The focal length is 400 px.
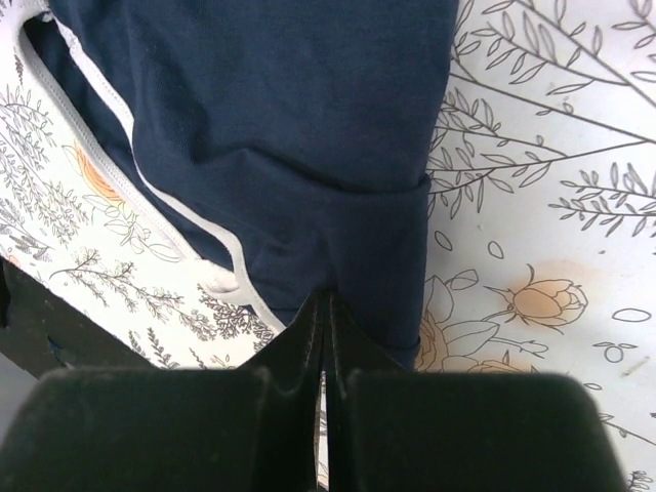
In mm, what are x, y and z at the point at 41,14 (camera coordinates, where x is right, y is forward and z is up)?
(-104, 145, 86)

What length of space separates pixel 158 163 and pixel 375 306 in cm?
8.8

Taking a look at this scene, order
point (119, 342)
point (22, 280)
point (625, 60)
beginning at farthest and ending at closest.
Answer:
1. point (22, 280)
2. point (119, 342)
3. point (625, 60)

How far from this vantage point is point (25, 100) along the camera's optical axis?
7.35 inches

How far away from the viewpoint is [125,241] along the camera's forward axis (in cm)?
19.7

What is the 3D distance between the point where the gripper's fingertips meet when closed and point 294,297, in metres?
0.01

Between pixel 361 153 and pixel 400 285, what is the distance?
43 millimetres

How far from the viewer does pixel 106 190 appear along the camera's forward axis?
0.615 feet

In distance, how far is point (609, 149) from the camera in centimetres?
9.7

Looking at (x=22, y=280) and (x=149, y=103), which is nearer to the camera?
(x=149, y=103)

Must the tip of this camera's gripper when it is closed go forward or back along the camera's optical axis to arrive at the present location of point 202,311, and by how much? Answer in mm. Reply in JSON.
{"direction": "forward", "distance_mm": 44}

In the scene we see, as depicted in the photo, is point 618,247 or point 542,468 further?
point 618,247

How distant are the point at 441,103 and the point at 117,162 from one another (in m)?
0.13

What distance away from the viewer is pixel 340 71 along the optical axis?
0.11m

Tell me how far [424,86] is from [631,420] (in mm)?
118

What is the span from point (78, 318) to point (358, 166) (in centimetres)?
22.6

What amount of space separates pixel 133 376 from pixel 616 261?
11.8cm

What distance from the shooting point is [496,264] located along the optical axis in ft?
0.40

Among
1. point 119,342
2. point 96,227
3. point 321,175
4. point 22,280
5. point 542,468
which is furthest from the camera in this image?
point 22,280

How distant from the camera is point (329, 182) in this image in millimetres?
122

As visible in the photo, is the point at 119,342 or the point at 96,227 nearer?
the point at 96,227

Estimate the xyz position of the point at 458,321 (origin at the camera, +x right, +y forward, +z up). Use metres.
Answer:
(0.044, 0.134, -0.024)

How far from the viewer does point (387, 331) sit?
135 millimetres

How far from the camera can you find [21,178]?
0.21 m

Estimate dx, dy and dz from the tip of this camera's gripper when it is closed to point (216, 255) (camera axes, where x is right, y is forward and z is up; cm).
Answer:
(-4.5, 1.8, 1.7)

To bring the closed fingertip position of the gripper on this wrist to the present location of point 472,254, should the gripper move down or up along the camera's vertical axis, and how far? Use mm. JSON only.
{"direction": "up", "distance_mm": 18}

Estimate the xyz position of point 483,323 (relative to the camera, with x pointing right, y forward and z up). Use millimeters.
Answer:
(50, 131, -24)
